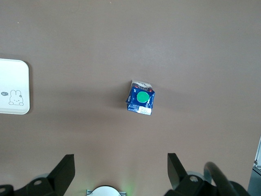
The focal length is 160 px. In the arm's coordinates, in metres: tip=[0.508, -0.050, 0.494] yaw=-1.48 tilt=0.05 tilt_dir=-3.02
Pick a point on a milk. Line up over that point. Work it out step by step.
Milk: pixel (141, 98)
Spot straight below the gripper: (126, 100)
Offset right in the image ≈ 0.043 m
Offset up in the image ≈ 0.010 m
Image right, in the arm's axes = (cos(yaw), sin(yaw)) = (cos(-1.48), sin(-1.48)) = (0.091, -0.996)
Image up, in the arm's axes = (-sin(yaw), cos(yaw)) = (0.996, 0.091)
Move = offset right · image right + offset up · image up = 0.043 · (0.091, -0.996) + 0.010 · (0.996, 0.091) = (0.014, -0.042) m
Goal = tip + move = (0.508, -0.050) + (0.014, -0.042) = (0.522, -0.092) m
Length of the move = √(0.014² + (-0.042)²) = 0.044 m
Already lined up (within 0.02 m)? 0.044 ≥ 0.02, so no
